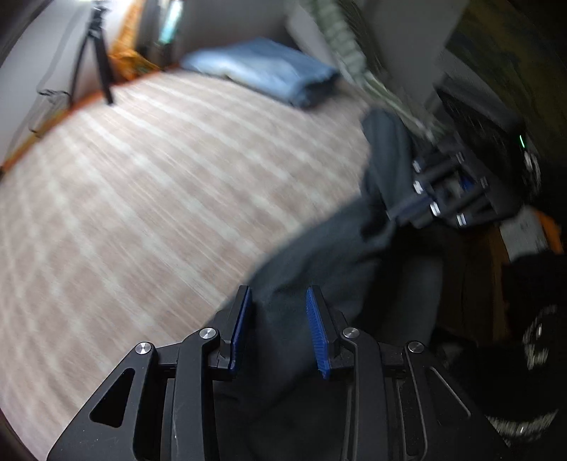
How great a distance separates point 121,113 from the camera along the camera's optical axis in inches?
8.14

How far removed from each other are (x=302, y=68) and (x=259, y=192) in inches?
13.45

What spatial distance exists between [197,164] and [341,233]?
0.146 m

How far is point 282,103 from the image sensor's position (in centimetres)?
30.5

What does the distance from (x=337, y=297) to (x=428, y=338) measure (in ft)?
0.352

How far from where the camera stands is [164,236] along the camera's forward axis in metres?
0.148

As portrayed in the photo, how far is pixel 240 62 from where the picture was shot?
302 millimetres

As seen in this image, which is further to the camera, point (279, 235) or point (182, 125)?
point (182, 125)

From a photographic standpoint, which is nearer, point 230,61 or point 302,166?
point 302,166

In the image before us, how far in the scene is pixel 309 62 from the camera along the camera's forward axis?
0.369 metres

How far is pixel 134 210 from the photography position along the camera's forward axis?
0.151 metres

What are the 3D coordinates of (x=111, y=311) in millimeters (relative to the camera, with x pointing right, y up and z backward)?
(-116, -52, -110)

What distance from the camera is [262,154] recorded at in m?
0.223

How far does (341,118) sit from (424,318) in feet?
1.092

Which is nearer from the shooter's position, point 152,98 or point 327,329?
point 327,329

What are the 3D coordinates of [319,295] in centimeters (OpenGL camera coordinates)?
(2.0, -3.1, -10.7)

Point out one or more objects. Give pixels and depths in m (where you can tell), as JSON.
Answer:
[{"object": "pink striped cover", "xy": [141, 177], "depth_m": 0.168}, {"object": "black tripod", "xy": [99, 64]}]

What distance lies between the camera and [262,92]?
0.311 metres
